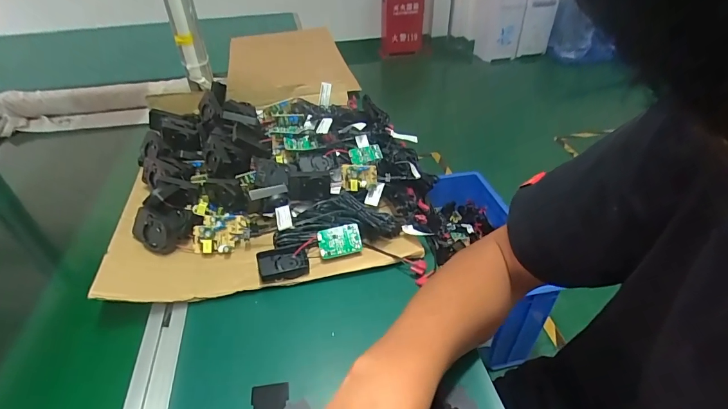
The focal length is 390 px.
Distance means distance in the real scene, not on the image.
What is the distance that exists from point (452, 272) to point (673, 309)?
17.9 cm

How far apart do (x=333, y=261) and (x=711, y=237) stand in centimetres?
35.5

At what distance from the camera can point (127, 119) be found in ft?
2.670

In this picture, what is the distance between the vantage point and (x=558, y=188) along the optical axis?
0.341 meters

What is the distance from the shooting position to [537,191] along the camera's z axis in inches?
14.56

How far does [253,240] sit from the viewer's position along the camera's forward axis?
512 millimetres

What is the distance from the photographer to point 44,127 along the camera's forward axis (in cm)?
80.1

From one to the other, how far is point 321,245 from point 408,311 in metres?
0.165

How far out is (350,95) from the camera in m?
0.840

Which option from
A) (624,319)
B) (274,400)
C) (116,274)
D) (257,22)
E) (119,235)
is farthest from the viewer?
(257,22)

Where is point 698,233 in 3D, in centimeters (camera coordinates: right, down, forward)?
(20.2, 1.7, 23.3)

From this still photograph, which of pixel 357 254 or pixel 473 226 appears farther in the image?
pixel 473 226

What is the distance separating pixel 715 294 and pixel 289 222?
1.337 feet

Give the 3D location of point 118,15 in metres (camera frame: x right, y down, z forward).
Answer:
(-0.737, -0.568, 1.158)

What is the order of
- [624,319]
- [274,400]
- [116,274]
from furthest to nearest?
[116,274] → [274,400] → [624,319]

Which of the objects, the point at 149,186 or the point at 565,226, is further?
the point at 149,186

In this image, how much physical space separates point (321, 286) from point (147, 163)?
32.6 centimetres

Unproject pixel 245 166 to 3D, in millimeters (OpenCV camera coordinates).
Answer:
(-178, -58, 581)

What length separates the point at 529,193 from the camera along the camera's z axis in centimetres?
38.1

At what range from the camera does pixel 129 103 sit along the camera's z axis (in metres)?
0.837

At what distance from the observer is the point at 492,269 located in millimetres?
370

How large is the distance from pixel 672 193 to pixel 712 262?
45 mm
